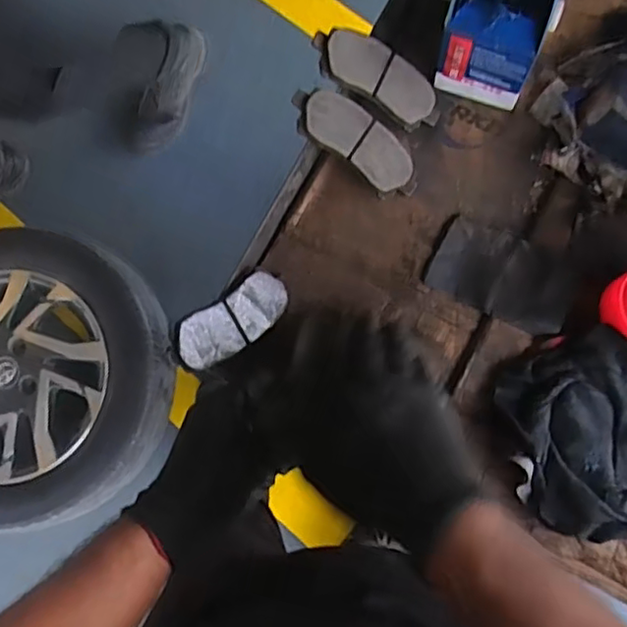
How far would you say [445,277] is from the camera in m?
0.529

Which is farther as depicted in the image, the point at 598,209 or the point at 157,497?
the point at 598,209

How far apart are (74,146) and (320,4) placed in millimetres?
749

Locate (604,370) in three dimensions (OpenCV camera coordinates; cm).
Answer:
(22.5, 4.4, 48.5)

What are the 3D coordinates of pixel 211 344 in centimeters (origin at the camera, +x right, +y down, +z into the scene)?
(-7.9, 2.4, 48.5)

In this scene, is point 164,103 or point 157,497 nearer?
point 157,497

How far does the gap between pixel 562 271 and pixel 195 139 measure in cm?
124.2

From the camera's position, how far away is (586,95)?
545mm

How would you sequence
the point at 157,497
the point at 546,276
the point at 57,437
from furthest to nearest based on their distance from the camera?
the point at 57,437 > the point at 546,276 > the point at 157,497

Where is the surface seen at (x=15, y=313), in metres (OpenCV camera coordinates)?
(-0.609, -0.001, 1.280)

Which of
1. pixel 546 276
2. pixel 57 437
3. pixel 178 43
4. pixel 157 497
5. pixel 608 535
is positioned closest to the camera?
pixel 157 497

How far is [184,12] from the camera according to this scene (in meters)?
1.498

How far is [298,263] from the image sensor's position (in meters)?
0.539

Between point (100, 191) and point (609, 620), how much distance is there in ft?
4.654

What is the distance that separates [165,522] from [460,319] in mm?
278

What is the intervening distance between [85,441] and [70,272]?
0.353 meters

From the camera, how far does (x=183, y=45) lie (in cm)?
144.4

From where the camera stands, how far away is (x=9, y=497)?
4.025ft

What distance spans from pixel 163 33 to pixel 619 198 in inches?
44.89

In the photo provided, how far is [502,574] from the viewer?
0.326m

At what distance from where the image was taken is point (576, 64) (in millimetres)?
562

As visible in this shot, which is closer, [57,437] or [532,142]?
[532,142]

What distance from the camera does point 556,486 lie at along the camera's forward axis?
470 mm
